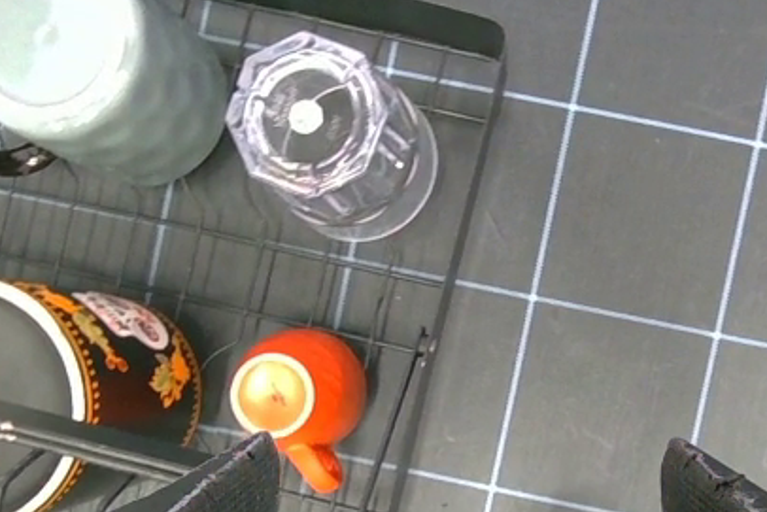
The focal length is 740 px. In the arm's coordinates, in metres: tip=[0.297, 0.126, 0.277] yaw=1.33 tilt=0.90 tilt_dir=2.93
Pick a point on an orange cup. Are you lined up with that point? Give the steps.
Orange cup: at (299, 390)
Where the gripper would land if it went straight down: (494, 403)
Offset right in the image ≈ -0.085 m
Offset up in the image ≈ 0.008 m
Image right, in the arm's axes = (cos(yaw), sin(yaw)) = (cos(1.33), sin(1.33)) = (0.238, 0.971)
Image up, in the arm's axes = (-sin(yaw), cos(yaw)) = (-0.971, 0.238)
Move = offset right × image right + offset up × image up = -0.085 × (0.238, 0.971) + 0.008 × (-0.971, 0.238) = (-0.028, -0.081) m
Target = tip + move = (0.297, 0.126) + (-0.028, -0.081) = (0.269, 0.045) m
Distance to move = √((-0.028)² + (-0.081)²) = 0.086 m
Lined up (within 0.02 m)? 0.086 ≥ 0.02, so no
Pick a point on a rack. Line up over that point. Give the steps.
Rack: at (206, 248)
Where the gripper would land if it went straight down: (494, 403)
Offset right in the image ≈ -0.162 m
Offset up in the image ≈ 0.086 m
Image right, in the arm's axes = (cos(yaw), sin(yaw)) = (cos(1.33), sin(1.33)) = (0.238, 0.971)
Image up, in the arm's axes = (-sin(yaw), cos(yaw)) = (-0.971, 0.238)
Move = offset right × image right + offset up × image up = -0.162 × (0.238, 0.971) + 0.086 × (-0.971, 0.238) = (-0.122, -0.137) m
Target = tip + move = (0.297, 0.126) + (-0.122, -0.137) = (0.175, -0.011) m
Distance to move = √((-0.122)² + (-0.137)²) = 0.183 m
Lined up before moving (within 0.02 m)? 0.183 ≥ 0.02, so no
